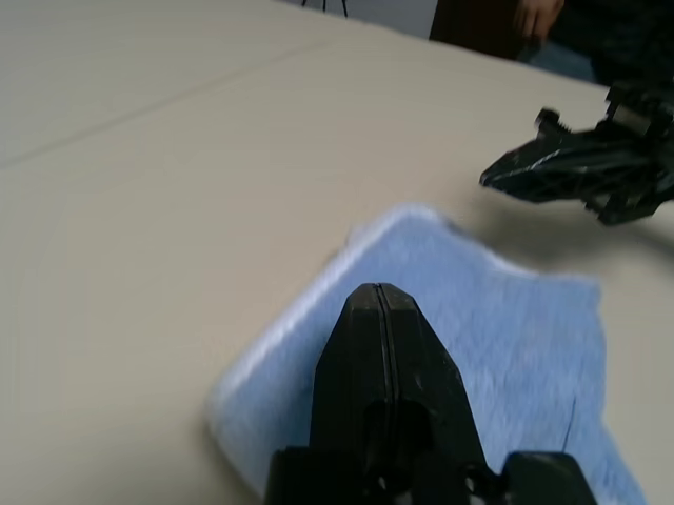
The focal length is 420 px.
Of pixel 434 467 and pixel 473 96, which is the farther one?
pixel 473 96

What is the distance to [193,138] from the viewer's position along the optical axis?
35.2 centimetres

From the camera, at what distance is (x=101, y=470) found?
0.528ft

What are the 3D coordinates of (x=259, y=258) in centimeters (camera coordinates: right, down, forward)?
(-4.7, 0.1, 25.5)

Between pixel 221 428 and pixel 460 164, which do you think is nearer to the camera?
pixel 221 428

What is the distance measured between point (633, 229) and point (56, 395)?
391 mm

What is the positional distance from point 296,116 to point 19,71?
28.1 cm

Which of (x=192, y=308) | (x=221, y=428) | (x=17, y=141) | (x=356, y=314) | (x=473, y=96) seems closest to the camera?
(x=356, y=314)

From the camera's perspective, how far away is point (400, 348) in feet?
0.293

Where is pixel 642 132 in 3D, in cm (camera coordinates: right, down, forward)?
(15.6, -6.4, 21.0)

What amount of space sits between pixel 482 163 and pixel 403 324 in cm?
31.6

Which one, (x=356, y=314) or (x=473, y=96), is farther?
(x=473, y=96)

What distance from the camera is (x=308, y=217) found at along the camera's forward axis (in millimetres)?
289

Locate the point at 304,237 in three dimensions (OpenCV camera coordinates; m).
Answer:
(-0.021, -0.013, 0.274)

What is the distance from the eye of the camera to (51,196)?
277mm

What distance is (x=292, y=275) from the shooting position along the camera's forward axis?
0.247 meters

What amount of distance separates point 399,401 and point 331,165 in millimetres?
286

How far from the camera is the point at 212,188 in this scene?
0.302m

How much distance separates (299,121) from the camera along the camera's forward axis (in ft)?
1.300

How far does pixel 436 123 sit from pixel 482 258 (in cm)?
24.3

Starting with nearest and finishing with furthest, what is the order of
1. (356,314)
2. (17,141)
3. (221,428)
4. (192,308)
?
1. (356,314)
2. (221,428)
3. (192,308)
4. (17,141)

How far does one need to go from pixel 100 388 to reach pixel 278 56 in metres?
0.461

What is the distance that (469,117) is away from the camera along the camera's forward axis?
450mm
